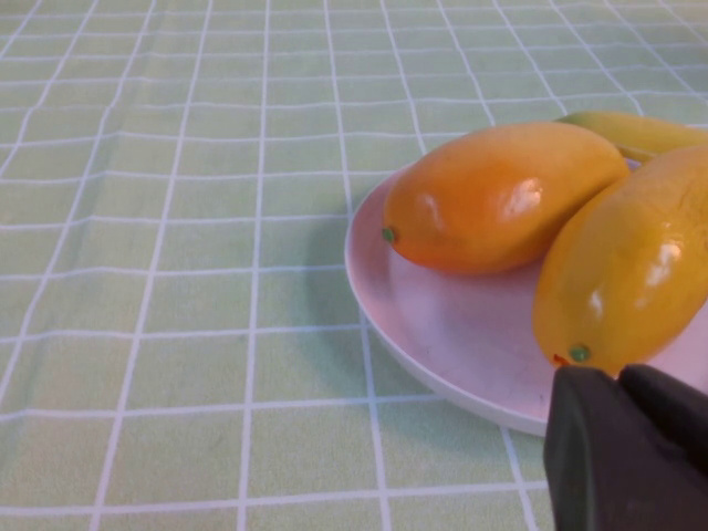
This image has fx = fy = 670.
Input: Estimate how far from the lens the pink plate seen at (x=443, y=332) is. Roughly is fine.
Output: 29 cm
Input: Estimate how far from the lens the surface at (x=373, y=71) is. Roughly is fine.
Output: 48 cm
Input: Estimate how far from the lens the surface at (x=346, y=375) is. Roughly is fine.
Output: 28 cm
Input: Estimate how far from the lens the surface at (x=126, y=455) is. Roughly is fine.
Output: 25 cm
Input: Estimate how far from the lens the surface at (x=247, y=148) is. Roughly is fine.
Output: 41 cm
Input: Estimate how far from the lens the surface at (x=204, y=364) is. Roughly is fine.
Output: 28 cm
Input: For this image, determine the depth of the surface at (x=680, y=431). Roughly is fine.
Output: 9 cm
